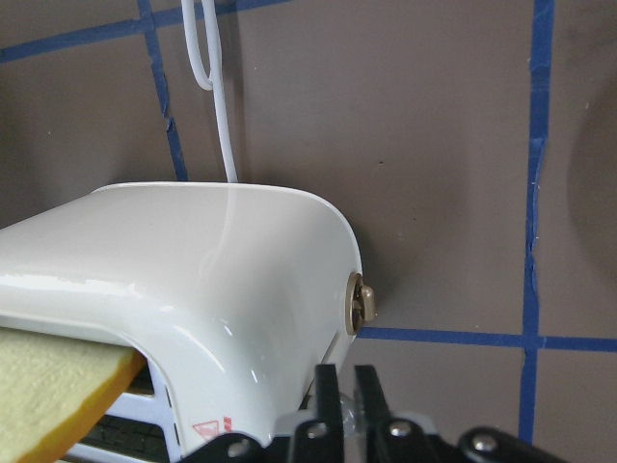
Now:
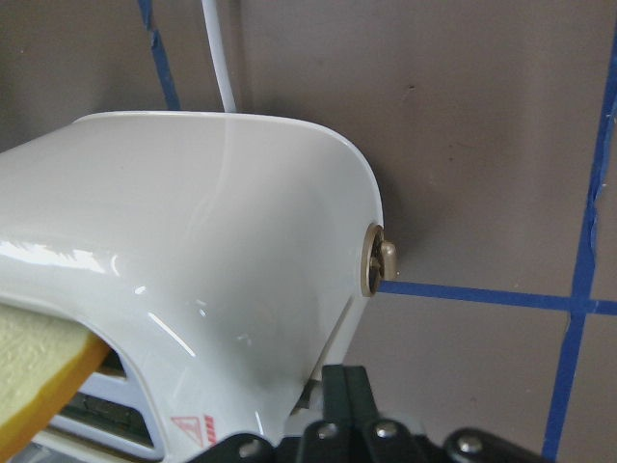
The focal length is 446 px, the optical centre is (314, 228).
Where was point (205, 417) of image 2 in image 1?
[225, 419]
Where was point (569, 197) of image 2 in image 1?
[511, 248]
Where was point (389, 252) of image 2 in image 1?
[368, 294]
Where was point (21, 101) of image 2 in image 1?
[42, 174]
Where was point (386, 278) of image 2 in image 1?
[366, 318]
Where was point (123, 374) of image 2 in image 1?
[151, 390]
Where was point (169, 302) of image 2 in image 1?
[200, 320]
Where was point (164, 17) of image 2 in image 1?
[179, 107]
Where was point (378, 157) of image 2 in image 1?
[356, 219]
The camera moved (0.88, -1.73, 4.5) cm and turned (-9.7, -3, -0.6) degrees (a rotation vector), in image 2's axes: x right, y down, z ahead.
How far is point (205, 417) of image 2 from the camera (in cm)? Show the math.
Same point in image 1: (225, 419)
Lens distortion: small
Without the rotation = (225, 419) rotated by (9.7, 3, 0.6) degrees = (252, 333)
Shift in y = 333 - 417 = -84 px
Pixels from centre = 333 - 228 = 105 px
Depth = (focal length · move down - pixels from centre · move ahead) / shift = (446 · (-1.73) - 105 · 4.5) / (-84) = (-771.58 - 472.5) / (-84) = -1244.08 / (-84) = 14.8 cm
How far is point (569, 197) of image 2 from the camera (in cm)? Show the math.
Same point in image 1: (511, 248)
Lens distortion: small
Without the rotation = (511, 248) rotated by (9.7, 3, 0.6) degrees = (541, 174)
Shift in x = 541 - 569 = -28 px
Pixels from centre = 541 - 314 = 227 px
Depth = (focal length · move right - pixels from centre · move ahead) / shift = (446 · 0.88 - 227 · 4.5) / (-28) = (392.48 - 1021.5) / (-28) = -629.02 / (-28) = 22.5 cm
